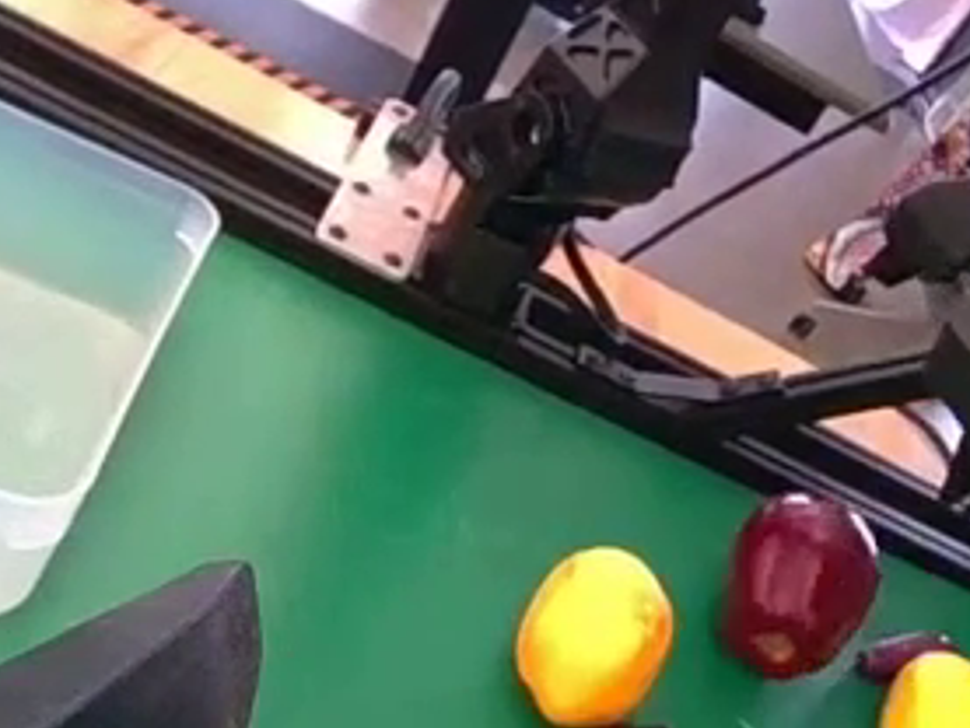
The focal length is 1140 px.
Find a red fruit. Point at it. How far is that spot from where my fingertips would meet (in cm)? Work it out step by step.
Where the fingertips would meet: pixel (654, 629), depth ≈ 11.0 cm
Red fruit: pixel (807, 561), depth ≈ 49.0 cm
Ahead = object depth - fingertip depth = 49.0 - 11.0 = 38.0 cm
Right of the fingertips ≈ 10.1 cm
Down from the fingertips ≈ 3.7 cm
Total distance = sqrt(ahead^2 + right^2 + down^2) = sqrt(38.0^2 + 10.1^2 + 3.7^2) = 39.5 cm
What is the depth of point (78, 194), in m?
0.451
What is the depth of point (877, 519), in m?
0.643
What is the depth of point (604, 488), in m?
0.561
